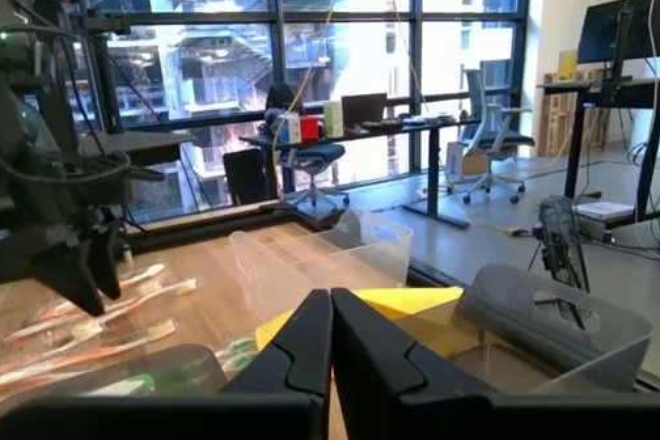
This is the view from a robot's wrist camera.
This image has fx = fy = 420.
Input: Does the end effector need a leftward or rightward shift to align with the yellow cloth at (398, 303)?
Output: right
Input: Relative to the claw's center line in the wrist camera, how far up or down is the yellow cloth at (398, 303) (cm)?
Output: down 16.1
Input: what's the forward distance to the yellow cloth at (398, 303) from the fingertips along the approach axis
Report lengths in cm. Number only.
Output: 27.7
